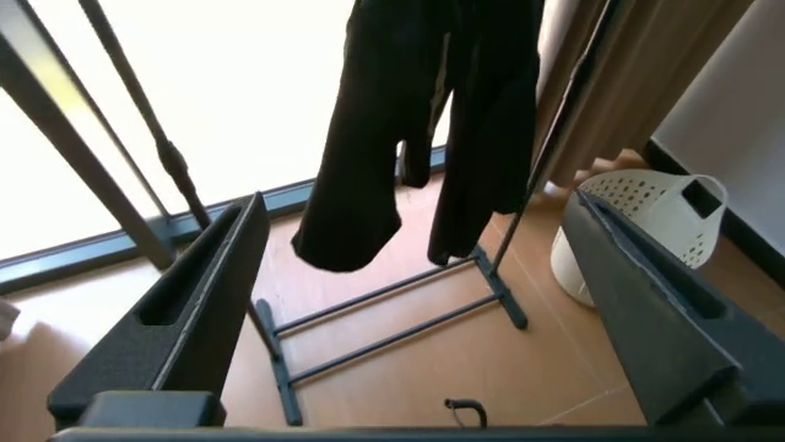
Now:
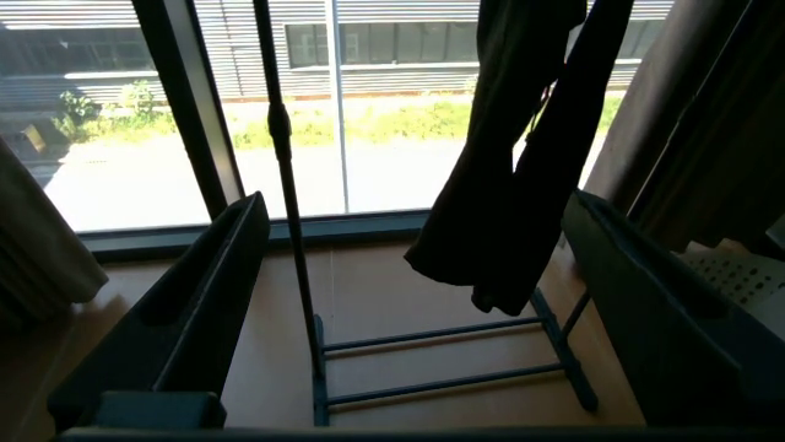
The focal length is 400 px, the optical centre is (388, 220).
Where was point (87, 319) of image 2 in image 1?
[8, 356]
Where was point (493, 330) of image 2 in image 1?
[432, 276]
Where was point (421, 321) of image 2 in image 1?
[364, 281]
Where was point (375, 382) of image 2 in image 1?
[332, 350]
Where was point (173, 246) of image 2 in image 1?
[88, 259]
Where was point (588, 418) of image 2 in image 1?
[521, 335]
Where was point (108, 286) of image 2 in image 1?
[24, 317]
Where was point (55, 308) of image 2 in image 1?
out of view
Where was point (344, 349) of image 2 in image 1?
[295, 326]
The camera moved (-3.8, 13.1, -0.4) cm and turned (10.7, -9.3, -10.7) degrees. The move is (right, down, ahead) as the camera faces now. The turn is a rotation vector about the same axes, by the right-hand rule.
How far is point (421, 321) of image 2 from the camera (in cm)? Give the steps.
Match in image 1: (364, 281)
Lens distortion: small
With the camera's turn undone = (364, 281) rotated by (-10.7, 9.3, 10.7) degrees = (411, 361)
Parallax in y = 361 − 321 = 40 px
Pixels from centre = 361 − 220 = 141 px
Depth = (focal length × move down − pixels from centre × move ahead) / parallax = (400 × 13.1 − 141 × (-0.4)) / 40 = (5240 − (-56.4)) / 40 = 5296.4 / 40 = 132.4 cm
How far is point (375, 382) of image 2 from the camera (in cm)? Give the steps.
Match in image 1: (332, 350)
Lens distortion: small
With the camera's turn undone = (332, 350) rotated by (-10.7, 9.3, 10.7) degrees = (363, 428)
Parallax in y = 428 − 382 = 46 px
Pixels from centre = 428 − 220 = 208 px
Depth = (focal length × move down − pixels from centre × move ahead) / parallax = (400 × 13.1 − 208 × (-0.4)) / 46 = (5240 − (-83.2)) / 46 = 5323.2 / 46 = 115.7 cm
